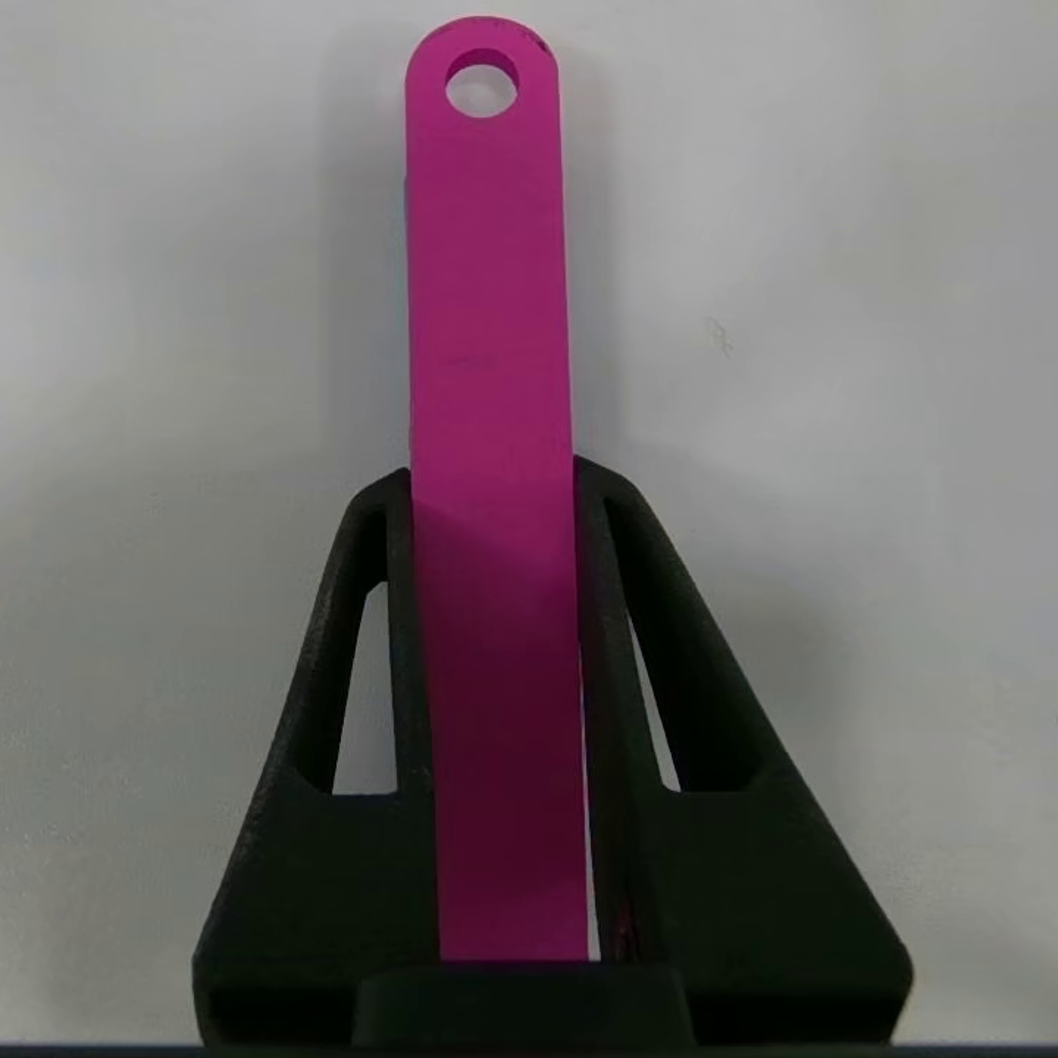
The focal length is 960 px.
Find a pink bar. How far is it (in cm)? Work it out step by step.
Pixel: (490, 376)
Edges: (413, 492), (572, 486)
Apparent size = √((572 - 413)² + (492 - 486)²) = 159 px
Physical size ≈ 1.9 cm
Depth = focal length · physical size / apparent size = 960 · 1.9 / 159 = 11.5 cm
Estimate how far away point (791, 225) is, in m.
0.140
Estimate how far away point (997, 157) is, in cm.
14.3
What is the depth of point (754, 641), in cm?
13.2
